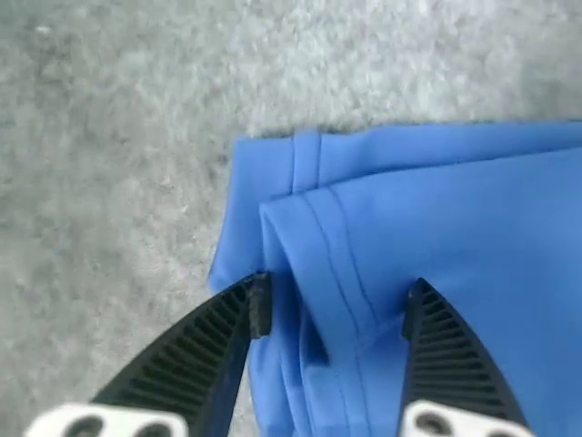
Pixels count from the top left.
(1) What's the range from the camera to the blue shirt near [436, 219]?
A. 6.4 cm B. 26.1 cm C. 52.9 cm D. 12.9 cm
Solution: D.
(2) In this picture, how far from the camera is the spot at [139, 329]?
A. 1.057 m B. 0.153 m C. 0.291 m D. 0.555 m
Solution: B.
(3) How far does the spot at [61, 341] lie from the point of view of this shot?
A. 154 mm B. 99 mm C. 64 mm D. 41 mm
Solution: A.
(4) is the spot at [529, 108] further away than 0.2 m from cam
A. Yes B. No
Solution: B.
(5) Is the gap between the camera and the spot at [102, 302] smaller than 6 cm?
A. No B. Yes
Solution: A.
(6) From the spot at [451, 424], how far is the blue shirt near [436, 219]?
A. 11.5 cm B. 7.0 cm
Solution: B.
